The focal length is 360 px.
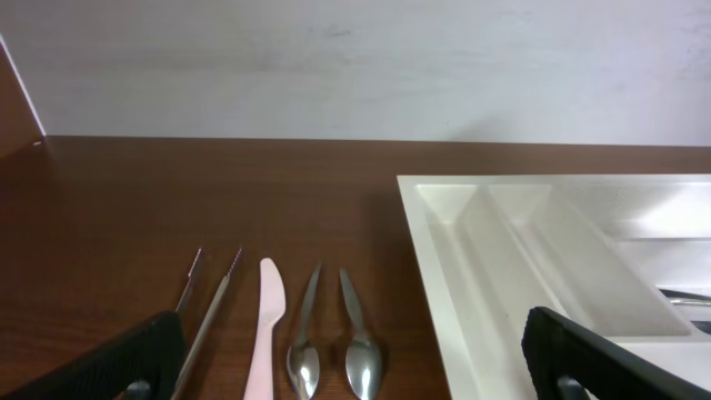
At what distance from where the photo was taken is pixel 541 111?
0.593 metres

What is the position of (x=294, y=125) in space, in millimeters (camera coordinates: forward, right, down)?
(612, -105, -128)

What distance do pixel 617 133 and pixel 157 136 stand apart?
2.601 feet

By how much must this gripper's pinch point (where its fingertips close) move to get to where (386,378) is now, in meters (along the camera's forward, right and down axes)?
(0.163, 0.022, 0.094)

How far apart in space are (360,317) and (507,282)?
13.5 centimetres

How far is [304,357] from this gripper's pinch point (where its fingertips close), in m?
0.191

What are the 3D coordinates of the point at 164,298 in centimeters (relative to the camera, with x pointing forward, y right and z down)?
(31.8, -17.0, 8.6)

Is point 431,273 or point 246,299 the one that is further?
point 246,299

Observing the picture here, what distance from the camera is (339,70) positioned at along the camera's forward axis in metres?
0.564

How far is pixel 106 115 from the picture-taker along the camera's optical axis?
60.5 centimetres

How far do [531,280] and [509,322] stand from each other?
0.042m

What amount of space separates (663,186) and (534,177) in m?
0.142

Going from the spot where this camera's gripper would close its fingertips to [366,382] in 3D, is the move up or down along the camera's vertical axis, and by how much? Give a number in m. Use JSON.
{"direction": "down", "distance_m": 0.091}

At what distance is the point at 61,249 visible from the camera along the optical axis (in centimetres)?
37.1

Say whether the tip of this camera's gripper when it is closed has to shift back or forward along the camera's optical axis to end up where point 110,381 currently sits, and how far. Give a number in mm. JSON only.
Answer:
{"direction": "back", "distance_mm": 27}

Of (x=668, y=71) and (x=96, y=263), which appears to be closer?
(x=96, y=263)

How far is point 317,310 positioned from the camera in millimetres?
309

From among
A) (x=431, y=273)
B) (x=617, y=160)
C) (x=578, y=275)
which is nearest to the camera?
(x=431, y=273)

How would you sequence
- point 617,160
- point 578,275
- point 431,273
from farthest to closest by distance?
point 617,160 → point 578,275 → point 431,273

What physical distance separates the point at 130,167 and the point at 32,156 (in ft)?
0.570

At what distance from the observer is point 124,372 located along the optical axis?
0.236 feet

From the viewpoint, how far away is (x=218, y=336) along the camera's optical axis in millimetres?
286

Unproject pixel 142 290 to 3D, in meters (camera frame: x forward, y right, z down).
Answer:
(0.325, -0.194, 0.082)

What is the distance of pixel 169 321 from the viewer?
89 mm

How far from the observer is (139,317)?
0.300 m

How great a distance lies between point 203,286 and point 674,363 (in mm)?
361

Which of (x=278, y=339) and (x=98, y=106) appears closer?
(x=278, y=339)
